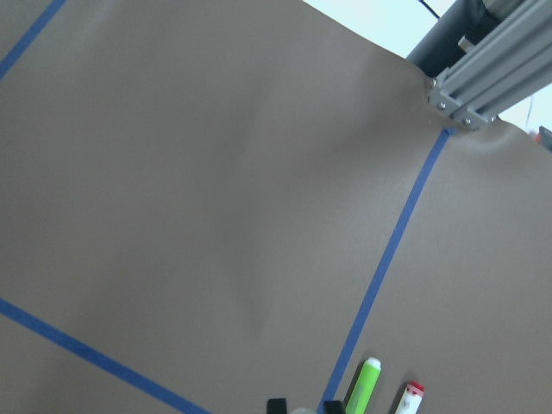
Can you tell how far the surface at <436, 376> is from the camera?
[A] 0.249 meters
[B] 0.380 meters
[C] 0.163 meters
B
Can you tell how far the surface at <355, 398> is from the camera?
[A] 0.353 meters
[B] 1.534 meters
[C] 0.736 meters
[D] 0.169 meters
A
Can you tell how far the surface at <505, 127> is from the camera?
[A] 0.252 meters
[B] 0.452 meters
B
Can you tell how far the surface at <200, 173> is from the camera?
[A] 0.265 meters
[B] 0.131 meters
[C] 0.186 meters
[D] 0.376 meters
D
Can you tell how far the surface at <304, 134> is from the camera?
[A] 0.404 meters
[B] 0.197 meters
A
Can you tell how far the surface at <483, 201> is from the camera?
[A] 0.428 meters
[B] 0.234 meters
A
